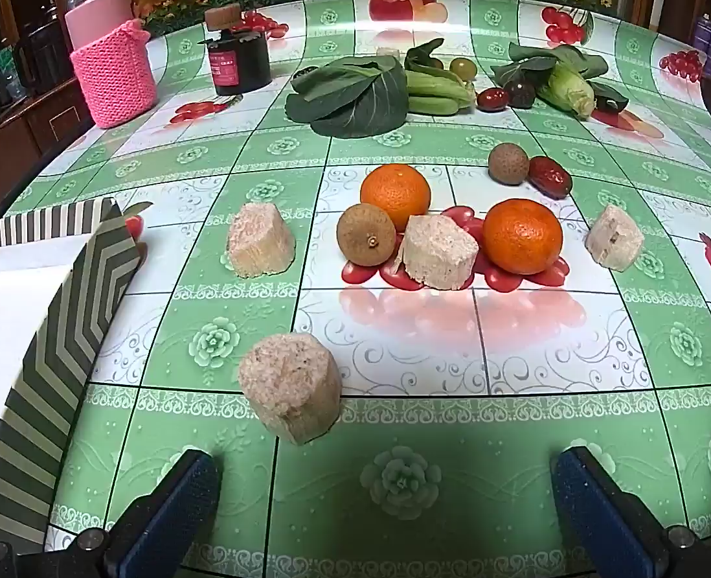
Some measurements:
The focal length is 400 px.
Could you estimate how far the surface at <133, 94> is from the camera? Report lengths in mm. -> approx. 327 millimetres
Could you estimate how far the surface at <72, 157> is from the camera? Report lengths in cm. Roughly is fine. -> approx. 31 centimetres
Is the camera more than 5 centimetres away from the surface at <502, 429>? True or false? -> true
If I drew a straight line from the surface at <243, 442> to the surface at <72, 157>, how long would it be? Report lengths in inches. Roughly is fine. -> approx. 14 inches
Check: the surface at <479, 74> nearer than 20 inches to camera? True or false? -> true
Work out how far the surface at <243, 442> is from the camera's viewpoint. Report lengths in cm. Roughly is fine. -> approx. 12 centimetres
